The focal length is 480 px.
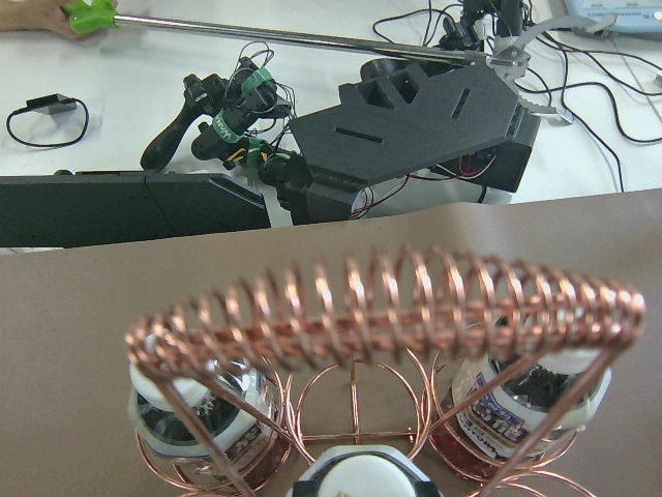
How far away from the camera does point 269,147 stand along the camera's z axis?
61.7cm

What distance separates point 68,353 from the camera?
41.8 centimetres

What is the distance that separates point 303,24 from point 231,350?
79.4cm

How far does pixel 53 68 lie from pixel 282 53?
1.215ft

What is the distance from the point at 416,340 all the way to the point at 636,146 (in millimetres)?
675

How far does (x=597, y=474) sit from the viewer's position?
0.36m

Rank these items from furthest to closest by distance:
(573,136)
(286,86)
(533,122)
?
(286,86) > (573,136) > (533,122)

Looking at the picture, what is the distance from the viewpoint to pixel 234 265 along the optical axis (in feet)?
1.50

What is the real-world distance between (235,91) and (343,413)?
0.40 m

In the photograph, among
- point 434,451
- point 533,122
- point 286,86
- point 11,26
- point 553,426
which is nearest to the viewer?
point 553,426

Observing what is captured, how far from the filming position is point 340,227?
474 mm

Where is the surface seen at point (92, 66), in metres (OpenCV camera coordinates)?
(-0.382, -0.295, 0.767)

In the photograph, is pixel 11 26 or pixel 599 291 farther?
pixel 11 26

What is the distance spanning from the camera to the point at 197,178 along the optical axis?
0.45 metres

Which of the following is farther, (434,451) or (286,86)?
(286,86)

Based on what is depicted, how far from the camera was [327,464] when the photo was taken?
0.18 metres

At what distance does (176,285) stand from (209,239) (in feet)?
0.18

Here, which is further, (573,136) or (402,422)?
(573,136)

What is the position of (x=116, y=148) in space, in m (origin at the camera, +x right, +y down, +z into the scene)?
(-0.302, -0.144, 0.675)

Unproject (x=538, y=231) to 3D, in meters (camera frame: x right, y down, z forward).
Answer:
(0.199, -0.019, 0.463)

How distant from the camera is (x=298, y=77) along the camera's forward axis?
73.4cm

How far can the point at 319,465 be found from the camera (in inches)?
7.15

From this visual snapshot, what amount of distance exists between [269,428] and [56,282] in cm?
30.6
